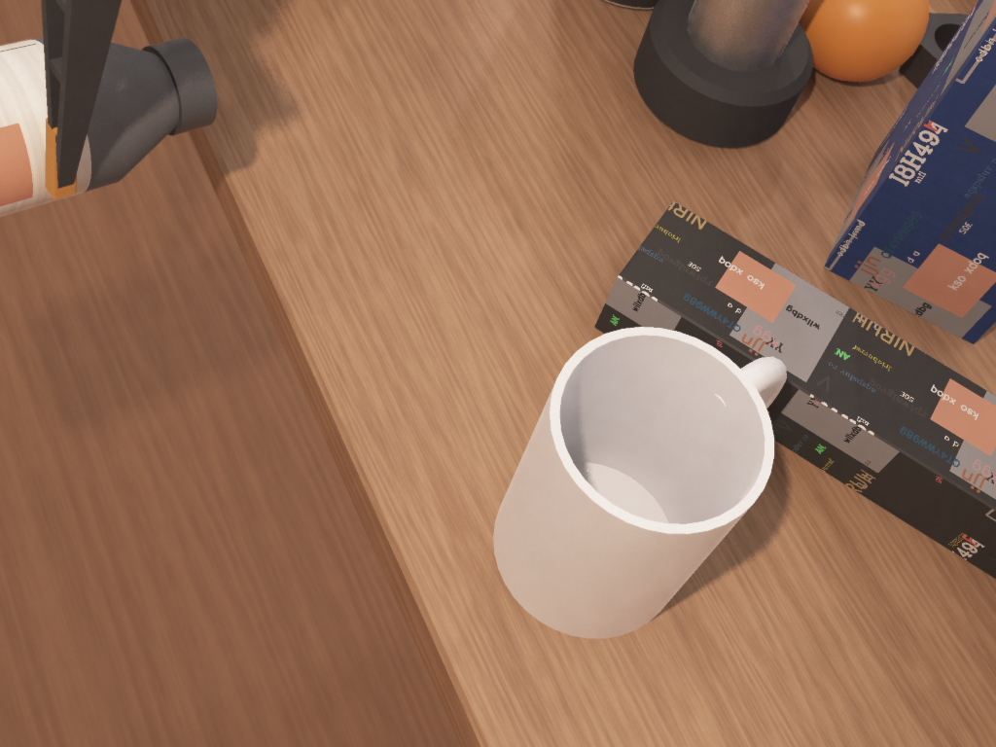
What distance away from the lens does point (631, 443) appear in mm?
454

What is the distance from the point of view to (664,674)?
0.44m

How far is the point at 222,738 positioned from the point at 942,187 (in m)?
0.85

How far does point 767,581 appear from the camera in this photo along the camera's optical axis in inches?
18.35

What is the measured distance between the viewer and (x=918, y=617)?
1.542ft

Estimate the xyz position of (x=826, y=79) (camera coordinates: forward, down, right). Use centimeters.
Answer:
(60.6, -14.2, 15.8)

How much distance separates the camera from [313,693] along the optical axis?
3.769ft

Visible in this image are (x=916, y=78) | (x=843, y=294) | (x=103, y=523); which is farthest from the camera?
(x=103, y=523)

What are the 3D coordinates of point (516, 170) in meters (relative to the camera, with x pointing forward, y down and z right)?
(0.543, -0.088, 0.008)

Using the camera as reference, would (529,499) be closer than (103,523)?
Yes

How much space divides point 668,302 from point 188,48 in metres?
0.20

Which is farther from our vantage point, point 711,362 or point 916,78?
point 916,78

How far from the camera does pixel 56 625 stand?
1138mm

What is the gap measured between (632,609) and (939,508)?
0.14 m

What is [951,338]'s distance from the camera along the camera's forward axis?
1.770ft

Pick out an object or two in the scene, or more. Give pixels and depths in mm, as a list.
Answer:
- mug (648, 460): 458 mm

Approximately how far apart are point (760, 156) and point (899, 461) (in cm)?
17.3

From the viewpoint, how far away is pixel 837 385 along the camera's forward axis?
46.9 cm
